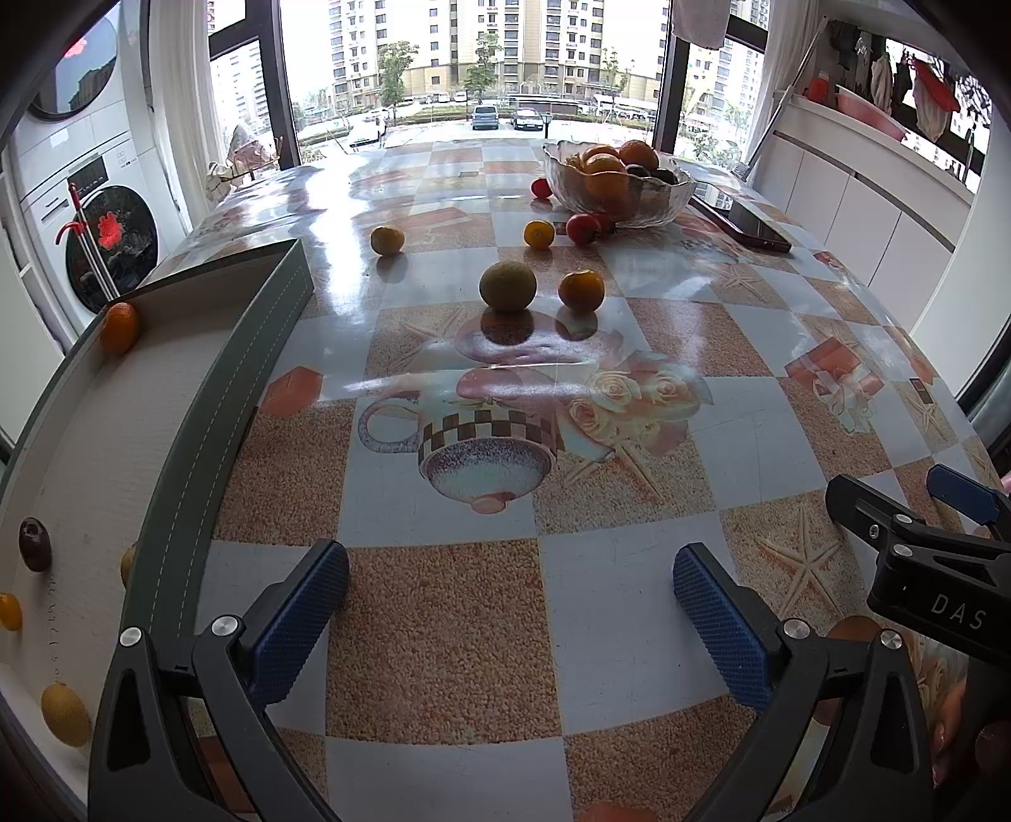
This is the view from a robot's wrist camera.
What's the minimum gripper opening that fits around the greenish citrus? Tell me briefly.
Approximately 2.8 cm.
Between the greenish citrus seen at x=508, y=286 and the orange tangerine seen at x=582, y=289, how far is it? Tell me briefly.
Close to 3.6 cm.
